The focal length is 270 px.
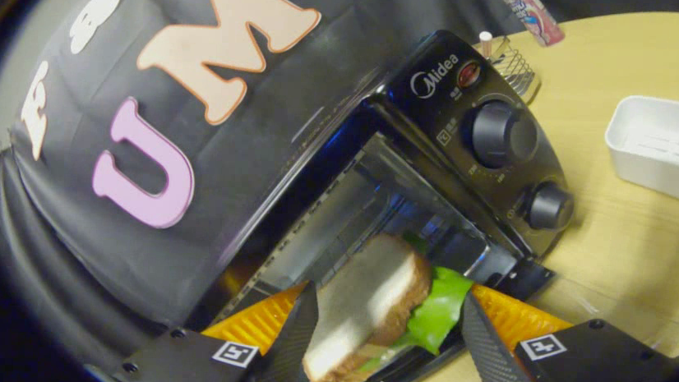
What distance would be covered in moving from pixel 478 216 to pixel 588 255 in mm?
116

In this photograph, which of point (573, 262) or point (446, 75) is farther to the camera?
point (573, 262)

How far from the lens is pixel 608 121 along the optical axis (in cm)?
16.1

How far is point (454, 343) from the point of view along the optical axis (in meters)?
0.15

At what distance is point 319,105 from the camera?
1.869 ft

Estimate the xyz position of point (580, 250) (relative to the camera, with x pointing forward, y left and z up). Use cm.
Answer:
(13.4, -17.3, -5.5)

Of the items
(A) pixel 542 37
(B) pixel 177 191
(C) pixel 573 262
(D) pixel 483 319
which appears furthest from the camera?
(B) pixel 177 191

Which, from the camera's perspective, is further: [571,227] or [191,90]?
[191,90]

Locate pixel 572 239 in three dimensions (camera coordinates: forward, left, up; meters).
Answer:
(0.145, -0.173, -0.047)

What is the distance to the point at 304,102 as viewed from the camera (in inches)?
22.07

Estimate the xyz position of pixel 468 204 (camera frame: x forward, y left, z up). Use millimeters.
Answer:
(112, -58, -7)

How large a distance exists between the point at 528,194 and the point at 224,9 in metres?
0.69

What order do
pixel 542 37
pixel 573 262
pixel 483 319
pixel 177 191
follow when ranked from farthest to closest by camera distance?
pixel 177 191
pixel 542 37
pixel 573 262
pixel 483 319

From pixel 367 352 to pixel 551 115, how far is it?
337mm

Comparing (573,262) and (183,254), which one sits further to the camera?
(183,254)

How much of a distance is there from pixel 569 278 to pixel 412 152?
164 mm

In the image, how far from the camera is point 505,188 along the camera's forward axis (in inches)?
4.42

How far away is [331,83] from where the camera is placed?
560 mm

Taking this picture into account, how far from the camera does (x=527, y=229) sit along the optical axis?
0.13 m

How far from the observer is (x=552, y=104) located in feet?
0.80

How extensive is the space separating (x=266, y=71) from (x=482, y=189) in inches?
21.84

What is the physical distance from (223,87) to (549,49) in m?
0.66

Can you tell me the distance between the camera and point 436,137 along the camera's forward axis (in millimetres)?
95
